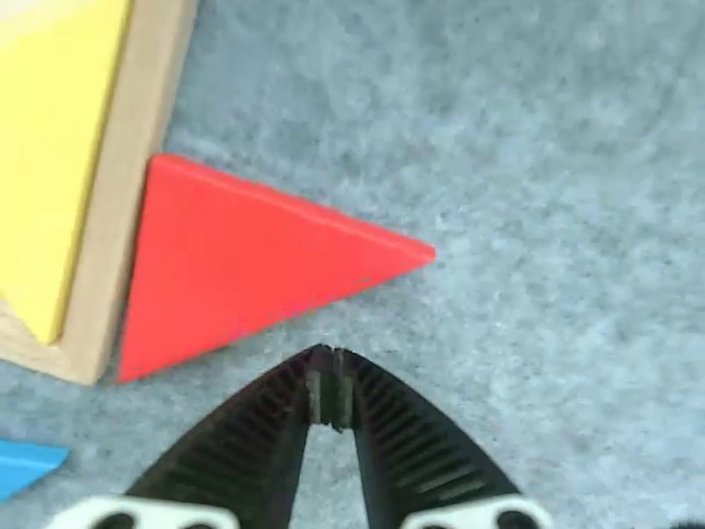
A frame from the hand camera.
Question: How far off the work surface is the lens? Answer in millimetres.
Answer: 123

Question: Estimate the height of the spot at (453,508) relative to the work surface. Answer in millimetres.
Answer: 64

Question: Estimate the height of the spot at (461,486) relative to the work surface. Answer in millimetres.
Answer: 60

